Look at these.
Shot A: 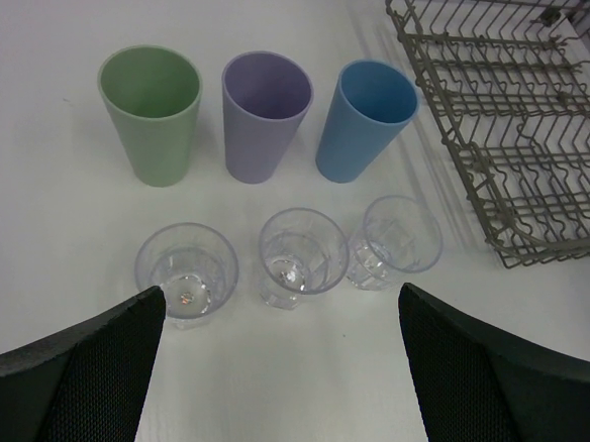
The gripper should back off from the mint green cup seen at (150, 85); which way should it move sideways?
right
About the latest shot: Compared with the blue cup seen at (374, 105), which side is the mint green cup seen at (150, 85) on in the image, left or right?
left
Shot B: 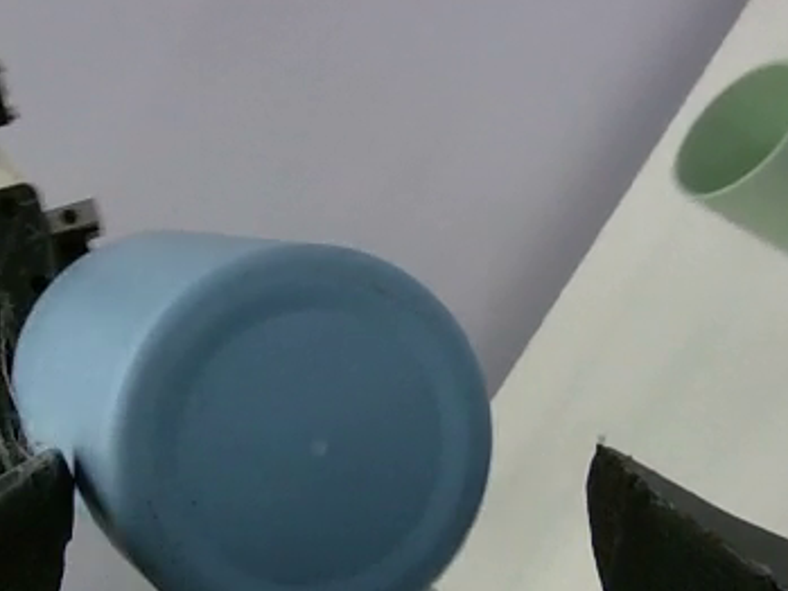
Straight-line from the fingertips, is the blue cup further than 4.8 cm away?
no
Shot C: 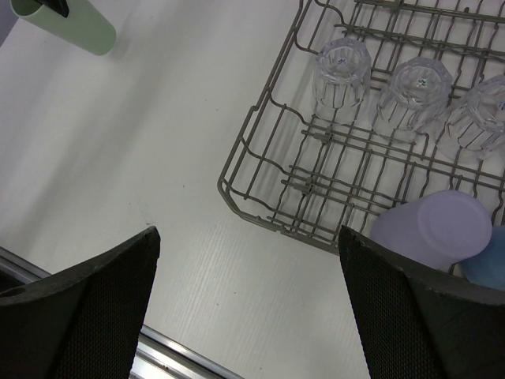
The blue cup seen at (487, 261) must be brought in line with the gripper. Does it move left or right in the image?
left
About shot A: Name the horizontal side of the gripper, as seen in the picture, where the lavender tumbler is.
left
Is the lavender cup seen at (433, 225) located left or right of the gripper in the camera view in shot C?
right
